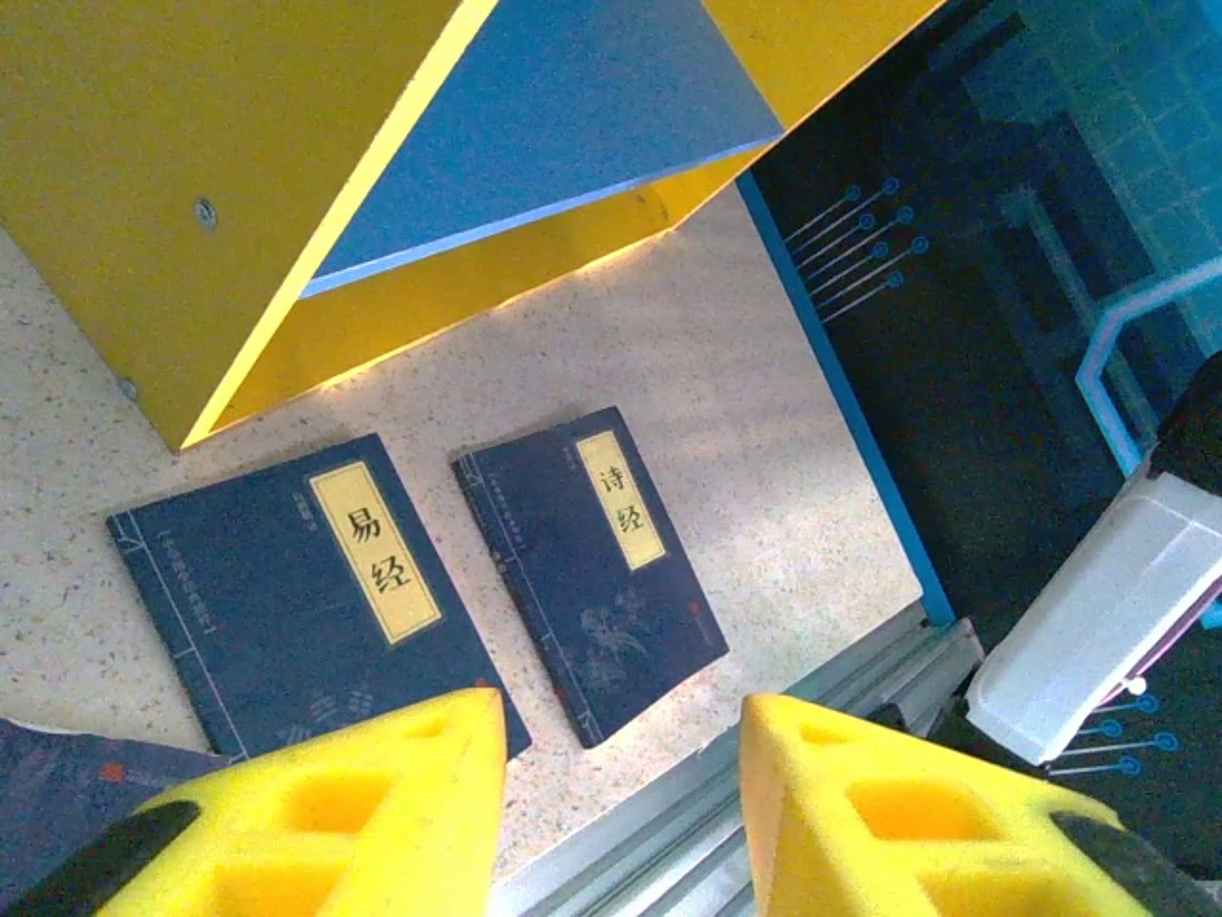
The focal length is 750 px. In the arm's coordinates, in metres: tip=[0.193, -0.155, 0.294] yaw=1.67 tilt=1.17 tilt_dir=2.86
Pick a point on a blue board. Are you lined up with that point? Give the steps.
Blue board: at (575, 104)
Going straight down, the gripper lands at: (131, 846)
Gap right in the picture ~ 0.079 m
Gap up in the picture ~ 0.366 m
Picture right, in the arm's axes = (cos(yaw), sin(yaw)) = (cos(1.67), sin(1.67)) = (-0.099, 0.995)
Picture up, in the arm's axes = (-sin(yaw), cos(yaw)) = (-0.995, -0.099)
Move = gap right * picture right + gap up * picture up = 0.079 * (-0.099, 0.995) + 0.366 * (-0.995, -0.099) = (-0.372, 0.042) m
Goal = tip + move = (0.193, -0.155) + (-0.372, 0.042) = (-0.179, -0.113) m
Length of the move = sqrt((-0.372)**2 + 0.042**2) = 0.374 m
Lined up (within 0.02 m)? 0.374 >= 0.02, so no
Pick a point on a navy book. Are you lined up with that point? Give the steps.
Navy book: at (566, 505)
Going straight down, the gripper lands at: (131, 846)
Gap right in the picture ~ 0.182 m
Gap up in the picture ~ 0.203 m
Picture right, in the arm's axes = (cos(yaw), sin(yaw)) = (cos(1.67), sin(1.67)) = (-0.099, 0.995)
Picture up, in the arm's axes = (-sin(yaw), cos(yaw)) = (-0.995, -0.099)
Move = gap right * picture right + gap up * picture up = 0.182 * (-0.099, 0.995) + 0.203 * (-0.995, -0.099) = (-0.220, 0.161) m
Goal = tip + move = (0.193, -0.155) + (-0.220, 0.161) = (-0.027, 0.006) m
Length of the move = sqrt((-0.220)**2 + 0.161**2) = 0.273 m
Lined up (within 0.02 m)? 0.273 >= 0.02, so no
